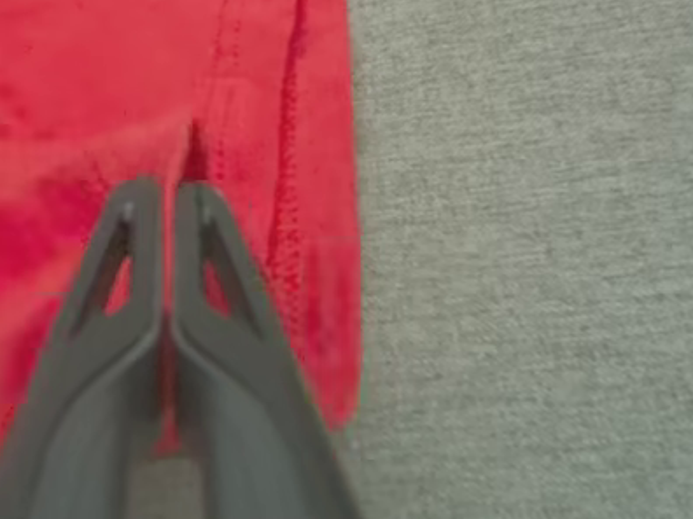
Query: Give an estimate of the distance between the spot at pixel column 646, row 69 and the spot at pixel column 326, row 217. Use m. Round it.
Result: 0.07
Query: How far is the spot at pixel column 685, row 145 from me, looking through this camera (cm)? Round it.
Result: 18
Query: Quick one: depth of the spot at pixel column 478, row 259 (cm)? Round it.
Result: 17
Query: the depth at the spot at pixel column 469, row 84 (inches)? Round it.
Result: 7
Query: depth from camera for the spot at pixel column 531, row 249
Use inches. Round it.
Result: 7
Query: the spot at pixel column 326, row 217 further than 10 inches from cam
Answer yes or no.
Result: no
